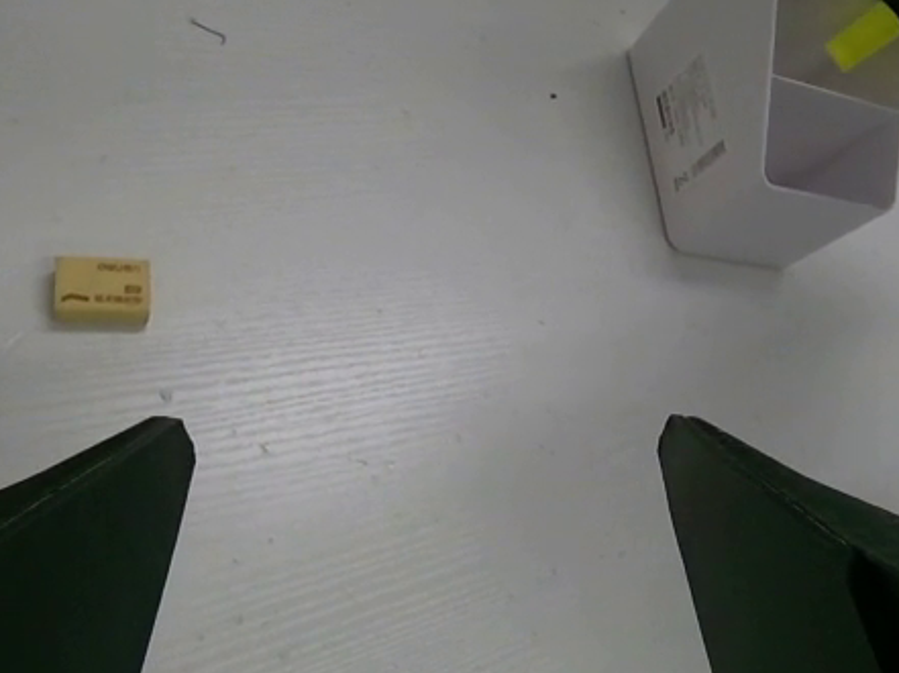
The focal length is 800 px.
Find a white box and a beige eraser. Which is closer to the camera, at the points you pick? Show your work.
White box: at (741, 131), depth ≈ 38.5 cm
Beige eraser: at (96, 292), depth ≈ 28.5 cm
Depths: 28.5 < 38.5
Closer: beige eraser
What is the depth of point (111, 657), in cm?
11.7
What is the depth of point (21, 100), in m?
0.312
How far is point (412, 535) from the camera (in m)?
0.314
